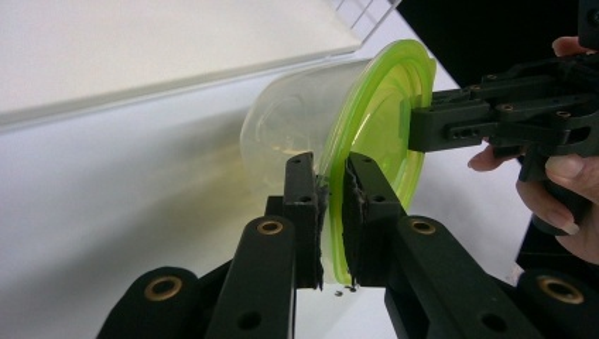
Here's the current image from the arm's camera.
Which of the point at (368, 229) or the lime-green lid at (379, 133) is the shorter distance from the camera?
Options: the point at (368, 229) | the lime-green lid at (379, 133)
the point at (368, 229)

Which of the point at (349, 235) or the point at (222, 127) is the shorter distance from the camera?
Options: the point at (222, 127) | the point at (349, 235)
the point at (349, 235)

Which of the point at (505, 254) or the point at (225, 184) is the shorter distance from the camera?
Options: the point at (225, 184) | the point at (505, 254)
the point at (225, 184)

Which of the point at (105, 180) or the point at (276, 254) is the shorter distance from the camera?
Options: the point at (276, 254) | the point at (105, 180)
the point at (276, 254)

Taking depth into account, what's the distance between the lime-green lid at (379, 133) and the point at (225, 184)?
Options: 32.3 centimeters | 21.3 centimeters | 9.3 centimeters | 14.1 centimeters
9.3 centimeters

